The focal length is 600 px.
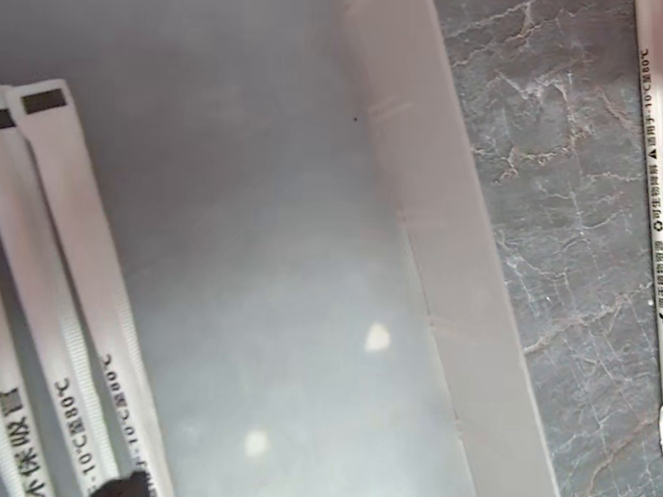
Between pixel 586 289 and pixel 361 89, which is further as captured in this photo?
pixel 586 289

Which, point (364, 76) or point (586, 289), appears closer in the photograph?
point (364, 76)

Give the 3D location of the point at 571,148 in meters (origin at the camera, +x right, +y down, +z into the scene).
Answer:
(0.101, -0.039, 0.239)

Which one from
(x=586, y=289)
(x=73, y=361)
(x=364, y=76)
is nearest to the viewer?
(x=73, y=361)

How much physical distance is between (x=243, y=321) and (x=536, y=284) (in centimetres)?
11.3

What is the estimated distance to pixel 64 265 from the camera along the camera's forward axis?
189 mm

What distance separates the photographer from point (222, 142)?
197mm

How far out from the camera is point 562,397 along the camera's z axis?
239 mm

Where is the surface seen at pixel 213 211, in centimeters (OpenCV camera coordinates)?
(-3.5, -1.2, 19.7)

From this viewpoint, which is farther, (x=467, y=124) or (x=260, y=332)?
(x=467, y=124)

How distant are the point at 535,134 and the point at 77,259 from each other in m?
0.167

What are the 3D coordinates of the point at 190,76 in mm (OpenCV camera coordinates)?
(-43, -52, 194)

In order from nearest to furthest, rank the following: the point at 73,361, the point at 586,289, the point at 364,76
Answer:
the point at 73,361
the point at 364,76
the point at 586,289

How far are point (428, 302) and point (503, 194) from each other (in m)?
0.051

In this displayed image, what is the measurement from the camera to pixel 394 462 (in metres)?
0.215

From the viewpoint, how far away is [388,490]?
21.5 cm

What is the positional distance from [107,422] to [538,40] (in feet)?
0.649

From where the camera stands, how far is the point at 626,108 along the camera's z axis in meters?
0.247

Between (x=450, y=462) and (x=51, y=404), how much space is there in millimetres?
128

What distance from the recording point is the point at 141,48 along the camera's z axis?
0.190 metres

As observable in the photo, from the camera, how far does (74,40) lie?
0.606ft

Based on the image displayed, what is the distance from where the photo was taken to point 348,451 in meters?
0.211

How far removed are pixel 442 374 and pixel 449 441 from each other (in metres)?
0.022
